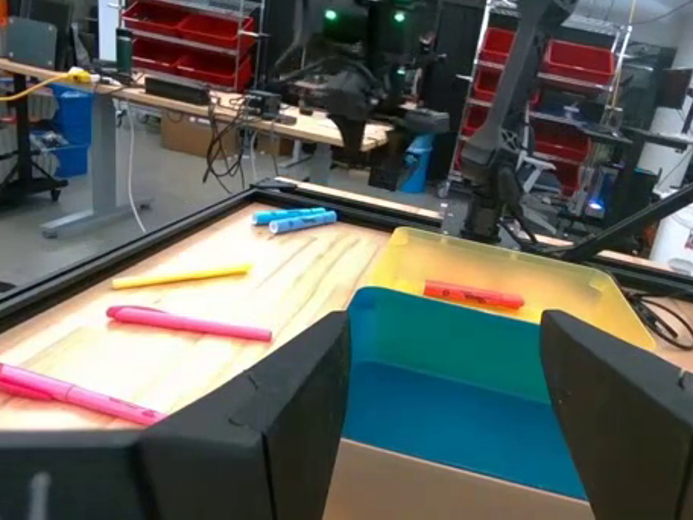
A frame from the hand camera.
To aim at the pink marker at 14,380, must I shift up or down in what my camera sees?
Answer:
down
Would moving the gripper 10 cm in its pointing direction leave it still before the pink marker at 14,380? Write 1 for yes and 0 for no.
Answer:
1
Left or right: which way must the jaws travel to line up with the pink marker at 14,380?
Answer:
left
